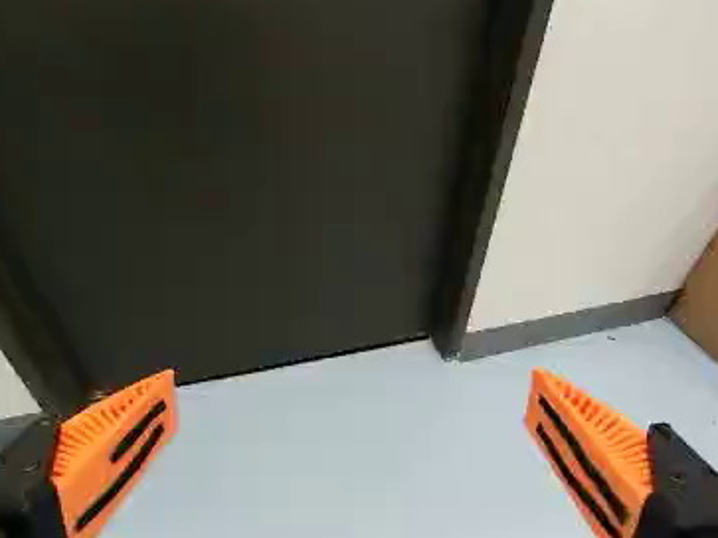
Which is at less depth: the spot at x=606, y=353 or the spot at x=93, y=357? Answer: the spot at x=93, y=357
Which is at less depth: the spot at x=699, y=368 or the spot at x=357, y=266? Answer: the spot at x=357, y=266
Which is at less depth: the spot at x=186, y=256 or the spot at x=412, y=275? Answer: the spot at x=186, y=256
Estimate depth: the spot at x=572, y=262. Answer: 117.4cm
How far are the spot at x=699, y=368 and the spot at x=412, y=275 from each other? Answer: 82.9cm
